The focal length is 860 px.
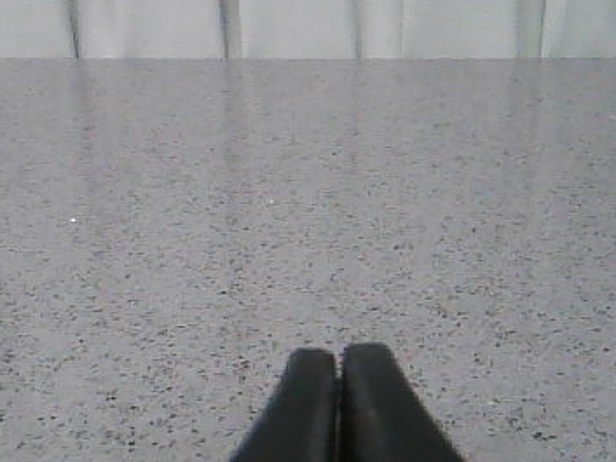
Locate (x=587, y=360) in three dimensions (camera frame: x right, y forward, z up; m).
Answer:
(0.103, 0.318, -0.047)

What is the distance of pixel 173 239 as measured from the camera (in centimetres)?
42.1

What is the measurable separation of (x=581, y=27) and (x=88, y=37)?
418 millimetres

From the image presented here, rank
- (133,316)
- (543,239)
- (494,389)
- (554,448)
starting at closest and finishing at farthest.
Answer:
(554,448), (494,389), (133,316), (543,239)

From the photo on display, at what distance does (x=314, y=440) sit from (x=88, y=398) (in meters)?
0.233

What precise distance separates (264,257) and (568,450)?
0.171 m

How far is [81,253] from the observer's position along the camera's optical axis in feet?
1.344

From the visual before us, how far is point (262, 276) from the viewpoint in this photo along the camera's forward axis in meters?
0.384

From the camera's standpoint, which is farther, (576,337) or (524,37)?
(524,37)

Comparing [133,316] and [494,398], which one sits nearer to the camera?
[494,398]

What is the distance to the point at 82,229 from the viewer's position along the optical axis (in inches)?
17.12

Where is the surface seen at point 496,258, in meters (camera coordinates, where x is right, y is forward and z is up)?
(0.086, 0.392, -0.013)

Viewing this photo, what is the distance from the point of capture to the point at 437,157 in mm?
514

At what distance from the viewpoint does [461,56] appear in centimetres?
72.0

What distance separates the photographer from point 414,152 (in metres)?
0.525

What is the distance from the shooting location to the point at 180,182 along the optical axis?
48.9 centimetres

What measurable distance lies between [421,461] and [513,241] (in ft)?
1.094

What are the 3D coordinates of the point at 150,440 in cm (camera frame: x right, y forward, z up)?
(-5.1, 28.7, -6.8)

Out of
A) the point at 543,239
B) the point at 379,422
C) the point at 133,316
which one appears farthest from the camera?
the point at 543,239

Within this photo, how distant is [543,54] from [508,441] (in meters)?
0.504

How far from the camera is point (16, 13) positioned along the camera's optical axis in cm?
73.3

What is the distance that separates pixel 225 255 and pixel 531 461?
0.180 m
